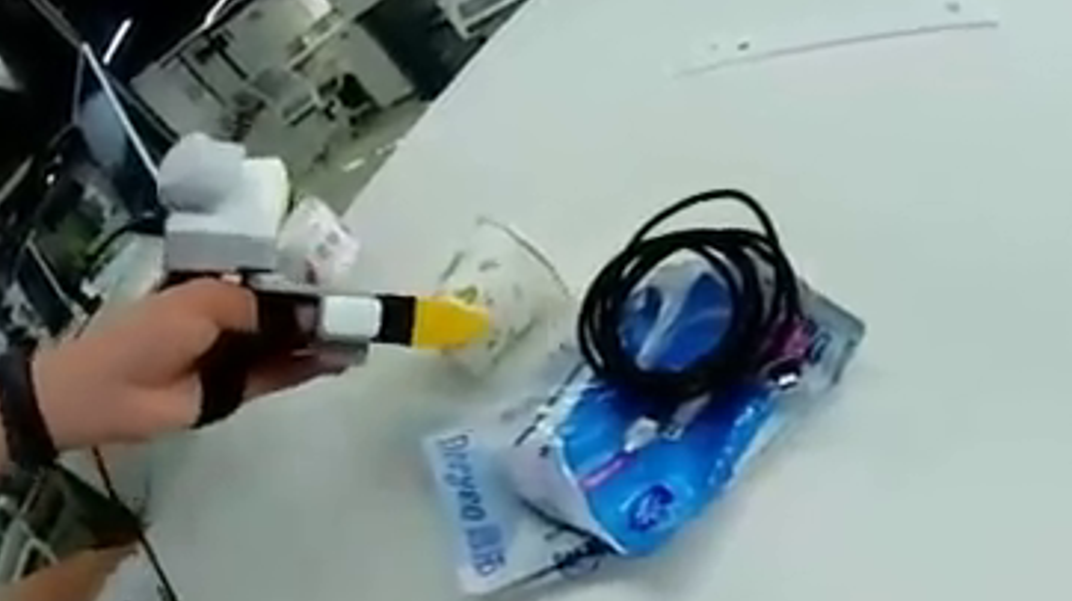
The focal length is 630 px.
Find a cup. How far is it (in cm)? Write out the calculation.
Pixel: (498, 273)
Endpoints: (451, 263), (523, 334)
Apparent size = sqrt((523 - 451)^2 + (334 - 263)^2) = 101 px
Real size: about 6.0 cm
Depth = focal length * real size / apparent size = 630 * 6.0 / 101 = 37.4 cm
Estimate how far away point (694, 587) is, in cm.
23.5
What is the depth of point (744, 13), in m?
0.519
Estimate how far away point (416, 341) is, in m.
0.330
